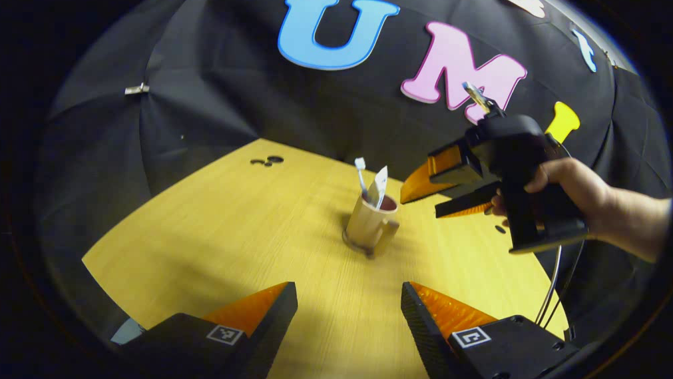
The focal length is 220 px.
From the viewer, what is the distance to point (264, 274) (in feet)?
0.936

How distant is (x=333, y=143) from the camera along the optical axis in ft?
2.284

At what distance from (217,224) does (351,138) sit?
493mm

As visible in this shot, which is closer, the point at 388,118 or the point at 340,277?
the point at 340,277

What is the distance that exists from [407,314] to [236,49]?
81.2cm

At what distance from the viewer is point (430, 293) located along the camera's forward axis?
0.117m

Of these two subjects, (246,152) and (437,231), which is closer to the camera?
(437,231)

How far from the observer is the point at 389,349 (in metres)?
0.209

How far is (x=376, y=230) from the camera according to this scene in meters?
0.366

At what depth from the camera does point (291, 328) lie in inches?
8.49

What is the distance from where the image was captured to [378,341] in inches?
8.69

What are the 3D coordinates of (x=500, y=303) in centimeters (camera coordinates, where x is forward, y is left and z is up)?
(30.4, -36.5, -29.4)

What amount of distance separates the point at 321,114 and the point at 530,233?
0.638m

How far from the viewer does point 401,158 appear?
67.2cm

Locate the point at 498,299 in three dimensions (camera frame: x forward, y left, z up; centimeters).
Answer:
(31.5, -36.1, -28.5)

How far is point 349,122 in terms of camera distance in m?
0.637

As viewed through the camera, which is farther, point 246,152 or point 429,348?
point 246,152

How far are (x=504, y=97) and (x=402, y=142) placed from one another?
39.4cm

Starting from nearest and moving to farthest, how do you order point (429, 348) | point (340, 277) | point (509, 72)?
point (429, 348) < point (340, 277) < point (509, 72)

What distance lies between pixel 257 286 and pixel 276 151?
525 millimetres

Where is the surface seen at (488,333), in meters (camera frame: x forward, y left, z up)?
(0.054, -0.066, -0.073)

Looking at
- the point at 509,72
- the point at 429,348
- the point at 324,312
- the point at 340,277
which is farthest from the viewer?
the point at 509,72

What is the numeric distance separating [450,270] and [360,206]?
0.262 m
